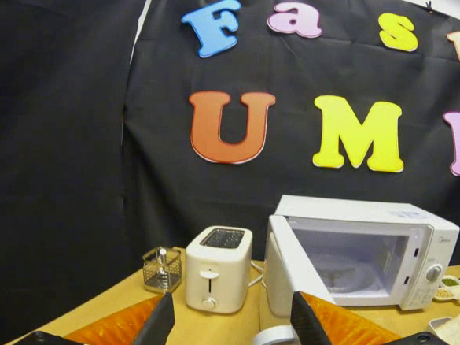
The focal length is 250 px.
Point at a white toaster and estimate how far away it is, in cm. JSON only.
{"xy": [218, 252], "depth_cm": 43.6}
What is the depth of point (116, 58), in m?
0.687
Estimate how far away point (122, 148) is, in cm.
81.1
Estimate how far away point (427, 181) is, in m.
0.709
